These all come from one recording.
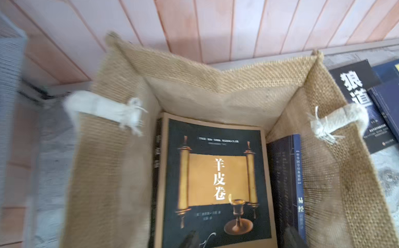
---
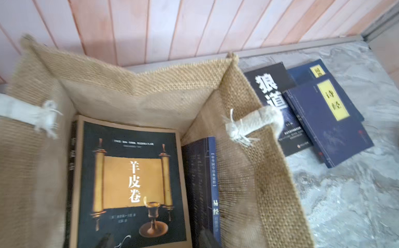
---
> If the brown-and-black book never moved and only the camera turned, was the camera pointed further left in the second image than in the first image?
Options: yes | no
no
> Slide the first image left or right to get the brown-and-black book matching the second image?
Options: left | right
left
